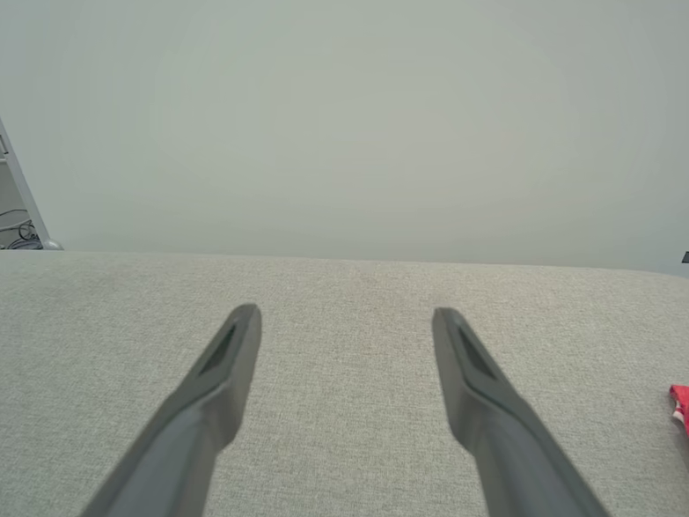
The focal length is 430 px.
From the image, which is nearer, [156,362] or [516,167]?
[156,362]

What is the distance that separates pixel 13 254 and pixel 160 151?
0.888ft

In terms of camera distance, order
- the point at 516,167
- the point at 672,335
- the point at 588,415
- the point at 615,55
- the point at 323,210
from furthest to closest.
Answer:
1. the point at 323,210
2. the point at 516,167
3. the point at 615,55
4. the point at 672,335
5. the point at 588,415

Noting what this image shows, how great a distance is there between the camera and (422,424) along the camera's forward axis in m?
0.29

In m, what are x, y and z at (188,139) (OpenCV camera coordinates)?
(-0.251, -0.192, 0.700)

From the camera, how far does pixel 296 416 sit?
0.30m

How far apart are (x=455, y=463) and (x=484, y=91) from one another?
1.634ft

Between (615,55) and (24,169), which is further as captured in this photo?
(24,169)

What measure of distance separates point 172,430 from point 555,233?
27.96 inches

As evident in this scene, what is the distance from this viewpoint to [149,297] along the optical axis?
0.44 meters

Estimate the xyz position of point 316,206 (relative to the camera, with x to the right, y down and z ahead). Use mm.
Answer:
(-46, -85, 722)

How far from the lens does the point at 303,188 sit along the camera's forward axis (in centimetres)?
71.2

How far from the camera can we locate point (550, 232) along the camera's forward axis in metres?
0.68

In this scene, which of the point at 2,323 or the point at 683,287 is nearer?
the point at 2,323

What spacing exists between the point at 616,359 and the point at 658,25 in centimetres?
43.5

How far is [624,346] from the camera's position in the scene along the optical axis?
0.37m

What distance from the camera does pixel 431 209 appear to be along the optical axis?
27.30 inches

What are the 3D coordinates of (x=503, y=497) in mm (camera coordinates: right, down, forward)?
(25, 37, 66)

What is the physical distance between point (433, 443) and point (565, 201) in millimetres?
506

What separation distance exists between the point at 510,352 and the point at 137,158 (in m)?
0.66

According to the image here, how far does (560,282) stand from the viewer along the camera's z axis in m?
0.47

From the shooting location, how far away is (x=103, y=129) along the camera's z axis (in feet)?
2.34

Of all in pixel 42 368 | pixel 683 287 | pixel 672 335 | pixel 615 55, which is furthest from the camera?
pixel 615 55
